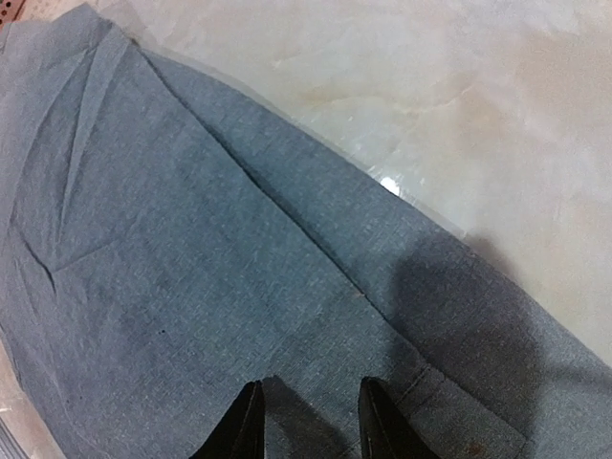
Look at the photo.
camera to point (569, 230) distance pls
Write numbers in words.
seventy-eight millimetres
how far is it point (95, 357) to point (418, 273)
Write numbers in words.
one hundred forty-eight millimetres
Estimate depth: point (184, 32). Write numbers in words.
one hundred thirty-four millimetres
